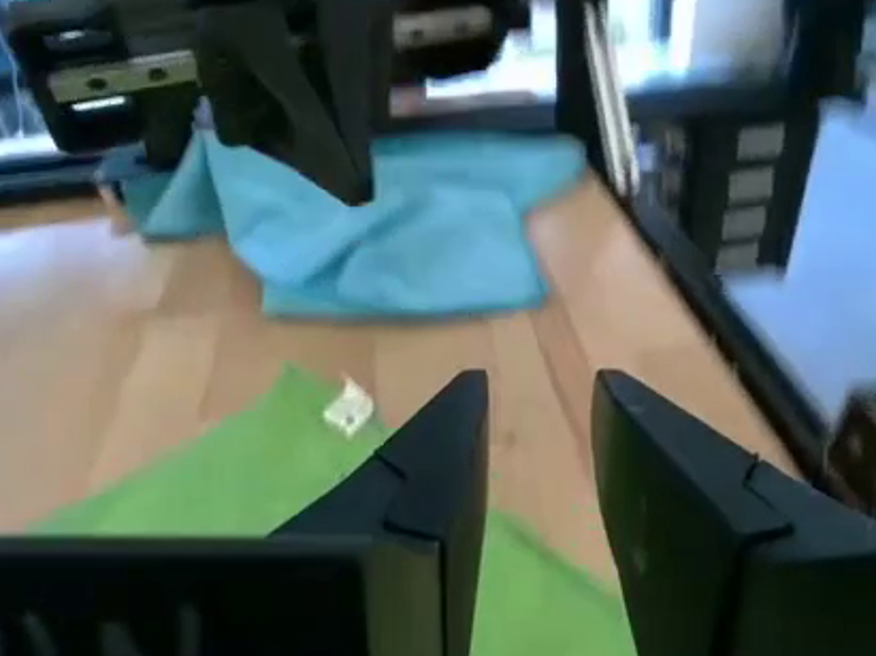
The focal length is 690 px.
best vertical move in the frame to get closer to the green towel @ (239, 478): down
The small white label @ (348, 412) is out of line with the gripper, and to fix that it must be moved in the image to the right.
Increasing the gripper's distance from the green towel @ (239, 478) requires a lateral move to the right.
